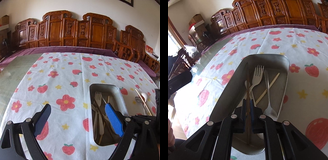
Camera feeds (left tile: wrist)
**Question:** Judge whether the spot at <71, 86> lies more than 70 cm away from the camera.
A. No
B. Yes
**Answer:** A.

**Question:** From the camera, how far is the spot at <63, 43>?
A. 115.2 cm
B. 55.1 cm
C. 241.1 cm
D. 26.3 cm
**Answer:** A.

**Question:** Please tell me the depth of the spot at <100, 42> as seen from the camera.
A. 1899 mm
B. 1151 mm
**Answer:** B.

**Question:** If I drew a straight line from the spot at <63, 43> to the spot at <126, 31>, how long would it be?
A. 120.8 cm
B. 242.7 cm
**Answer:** A.

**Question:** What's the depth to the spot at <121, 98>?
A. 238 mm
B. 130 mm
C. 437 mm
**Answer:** A.

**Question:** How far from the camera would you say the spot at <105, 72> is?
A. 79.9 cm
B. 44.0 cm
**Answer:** B.

